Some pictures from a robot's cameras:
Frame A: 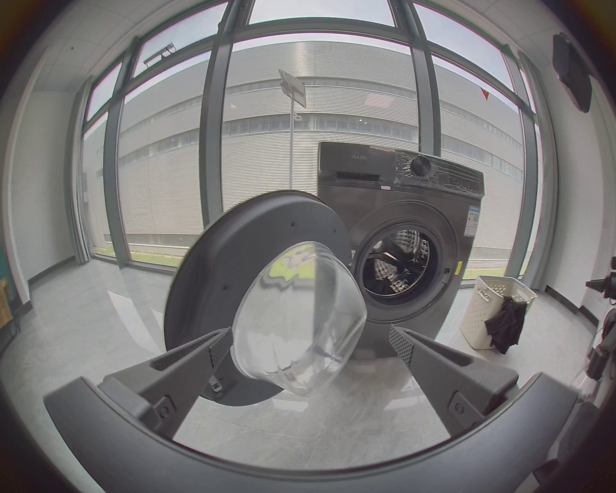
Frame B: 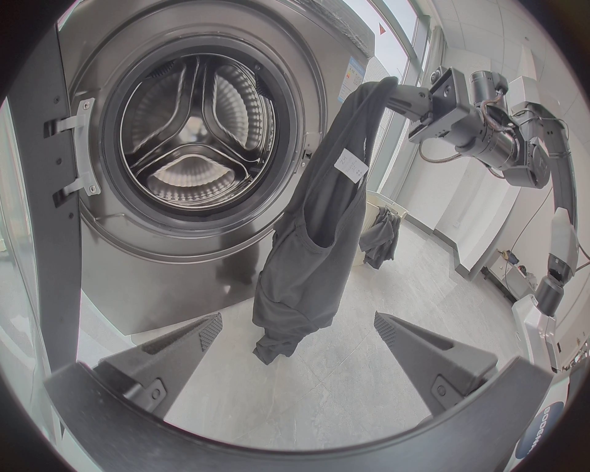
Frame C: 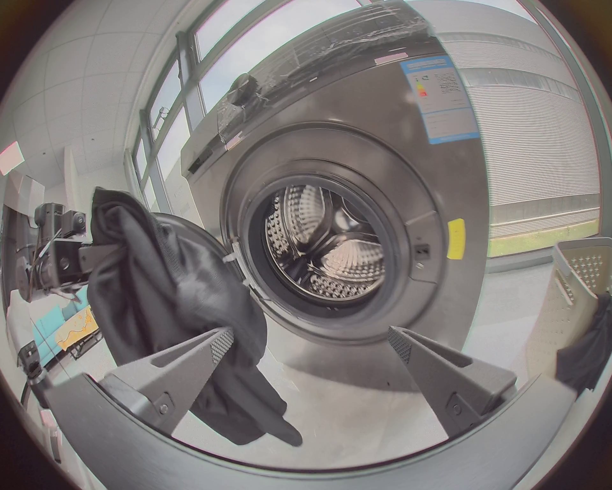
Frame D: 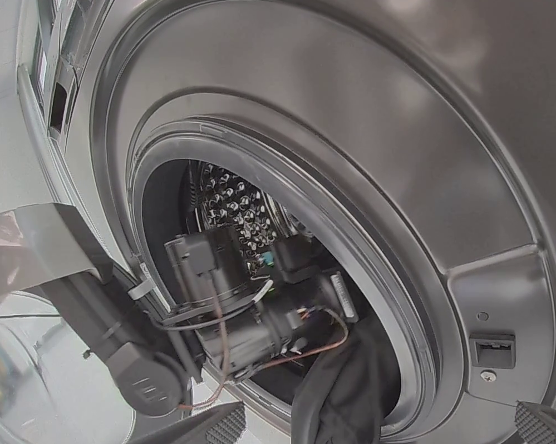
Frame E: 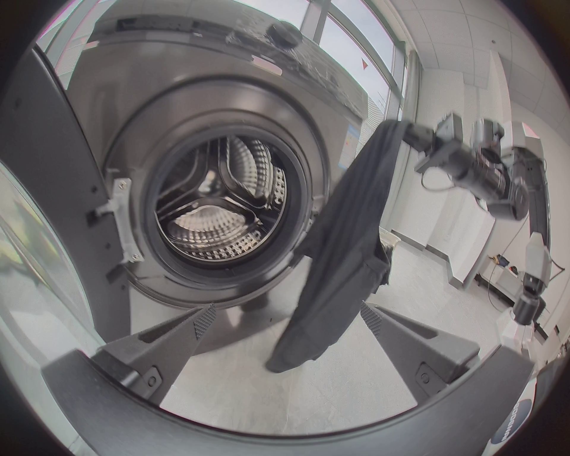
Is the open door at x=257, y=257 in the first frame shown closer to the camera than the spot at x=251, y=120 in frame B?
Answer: Yes
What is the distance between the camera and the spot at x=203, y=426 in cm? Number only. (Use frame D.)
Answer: 7.7
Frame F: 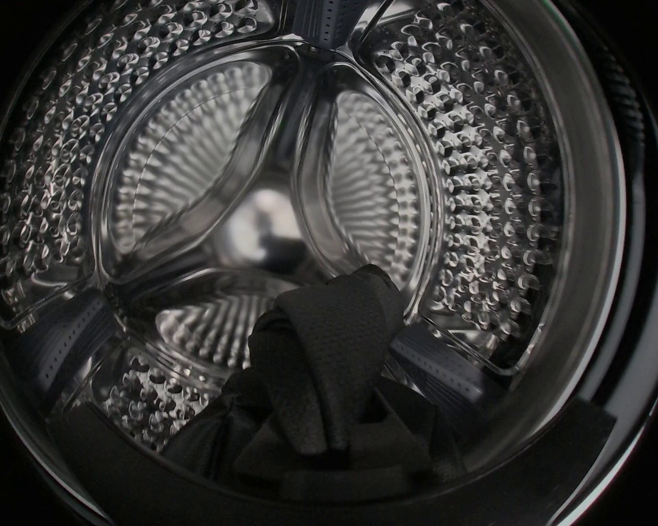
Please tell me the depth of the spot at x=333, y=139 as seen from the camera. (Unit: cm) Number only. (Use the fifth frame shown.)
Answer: 30.9
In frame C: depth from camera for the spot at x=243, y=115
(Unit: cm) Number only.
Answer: 22.4
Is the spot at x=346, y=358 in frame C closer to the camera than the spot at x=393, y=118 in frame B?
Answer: Yes
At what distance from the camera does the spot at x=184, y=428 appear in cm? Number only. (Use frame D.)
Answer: 7.5
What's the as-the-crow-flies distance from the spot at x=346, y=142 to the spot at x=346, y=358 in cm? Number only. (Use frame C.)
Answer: 45.9
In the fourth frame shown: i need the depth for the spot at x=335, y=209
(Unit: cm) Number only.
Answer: 12.6
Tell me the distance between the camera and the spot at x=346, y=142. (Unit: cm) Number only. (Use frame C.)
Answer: 19.2
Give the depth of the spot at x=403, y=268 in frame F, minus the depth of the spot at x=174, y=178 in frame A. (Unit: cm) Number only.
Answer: -83.0
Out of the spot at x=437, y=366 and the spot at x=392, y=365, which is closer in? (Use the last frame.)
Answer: spot at x=437, y=366
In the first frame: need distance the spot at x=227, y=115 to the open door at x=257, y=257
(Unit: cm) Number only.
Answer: 133.4
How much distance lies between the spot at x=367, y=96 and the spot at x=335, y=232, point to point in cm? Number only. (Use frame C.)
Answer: 44.2
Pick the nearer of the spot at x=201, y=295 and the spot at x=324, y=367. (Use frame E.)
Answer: spot at x=201, y=295
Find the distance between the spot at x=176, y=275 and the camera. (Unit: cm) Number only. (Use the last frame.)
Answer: 16.0
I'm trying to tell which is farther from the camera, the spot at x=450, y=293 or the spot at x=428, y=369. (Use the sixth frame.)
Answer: spot at x=450, y=293
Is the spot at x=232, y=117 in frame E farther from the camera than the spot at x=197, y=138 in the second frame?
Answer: No
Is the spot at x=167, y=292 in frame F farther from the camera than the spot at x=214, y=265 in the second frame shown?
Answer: No
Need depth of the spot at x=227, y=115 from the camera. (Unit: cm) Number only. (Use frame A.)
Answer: 95.5
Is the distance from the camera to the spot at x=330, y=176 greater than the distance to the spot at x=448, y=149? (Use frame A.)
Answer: No
